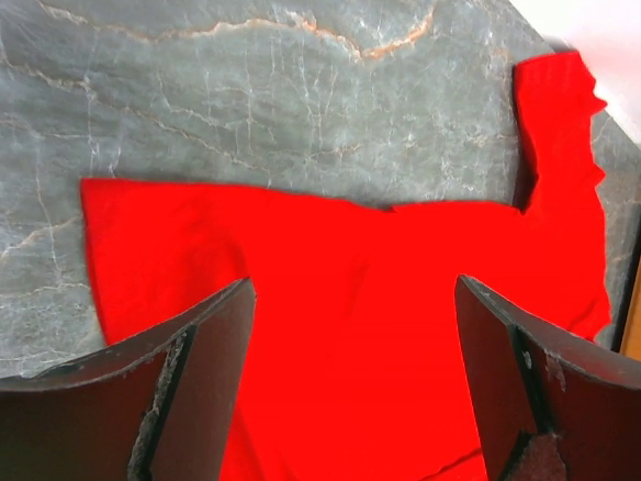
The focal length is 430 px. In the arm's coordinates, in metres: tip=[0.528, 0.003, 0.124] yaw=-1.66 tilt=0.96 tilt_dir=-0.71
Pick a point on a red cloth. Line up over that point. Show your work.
Red cloth: pixel (355, 401)
Spot straight below the gripper: (226, 244)
Error right in the picture ≈ 0.094 m
Error up in the picture ≈ -0.129 m
Picture right, in the arm's axes = (cos(yaw), sin(yaw)) = (cos(-1.66), sin(-1.66)) = (-0.089, -0.996)
Picture up, in the arm's axes = (-sin(yaw), cos(yaw)) = (0.996, -0.089)
Move = error right * picture right + error up * picture up = 0.094 * (-0.089, -0.996) + (-0.129) * (0.996, -0.089) = (-0.137, -0.082) m
New position = tip + move = (0.528, 0.003) + (-0.137, -0.082) = (0.391, -0.079) m
Distance to move = sqrt((-0.137)^2 + (-0.082)^2) = 0.160 m
Lined up before the move (within 0.02 m)? 0.160 >= 0.02, so no
